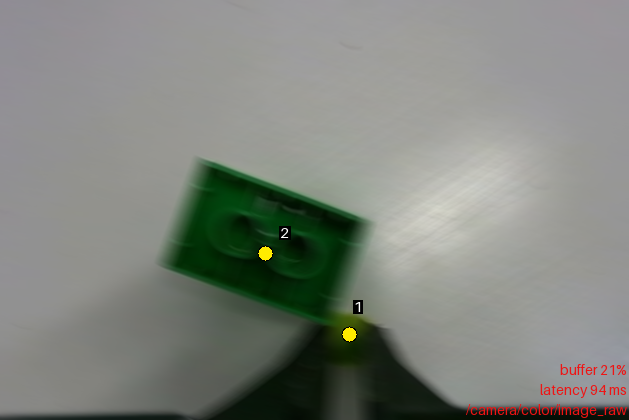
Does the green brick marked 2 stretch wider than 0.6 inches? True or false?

True.

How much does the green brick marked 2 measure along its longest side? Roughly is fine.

2 inches.

